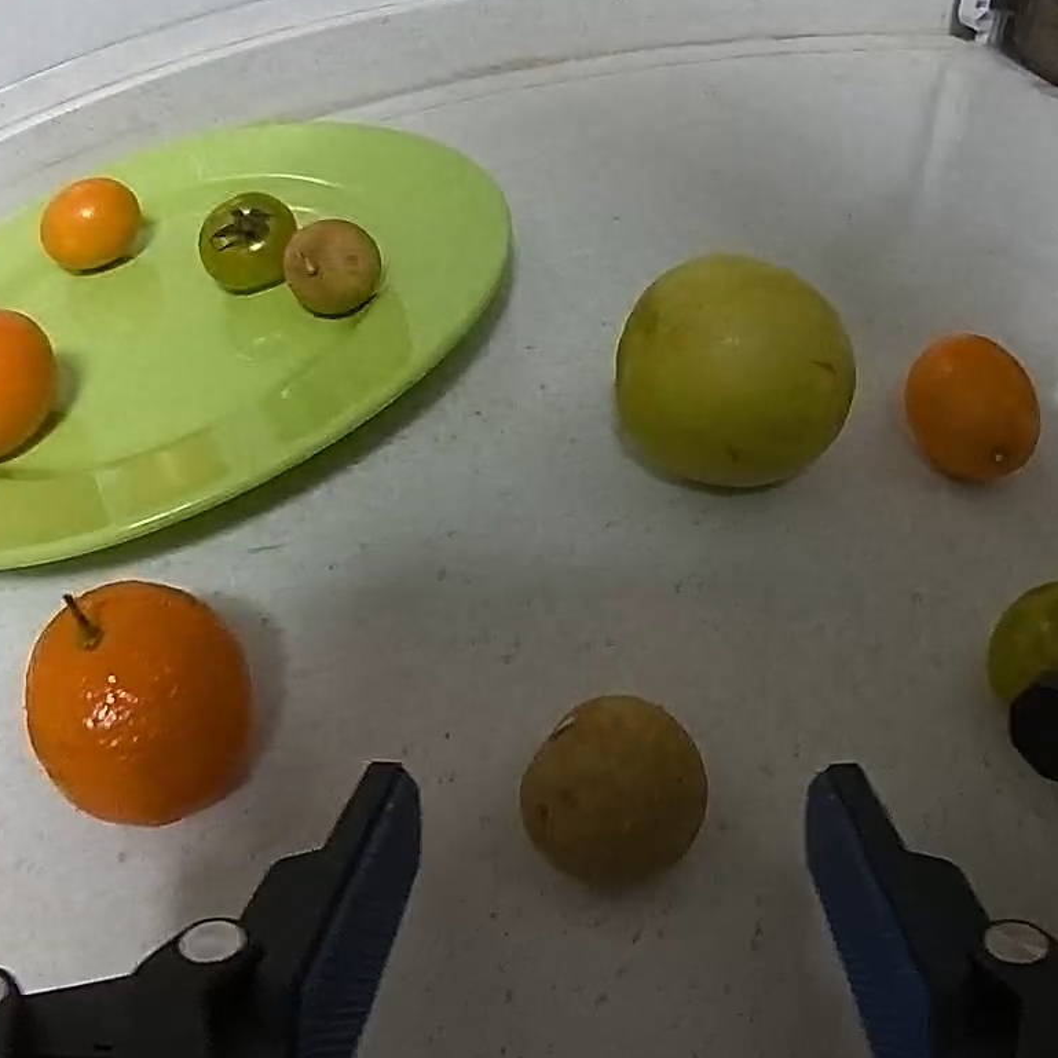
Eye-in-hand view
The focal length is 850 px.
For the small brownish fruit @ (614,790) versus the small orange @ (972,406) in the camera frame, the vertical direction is down.
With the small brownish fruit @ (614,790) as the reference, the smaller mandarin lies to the left in the picture.
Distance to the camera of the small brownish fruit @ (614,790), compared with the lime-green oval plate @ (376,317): closer.
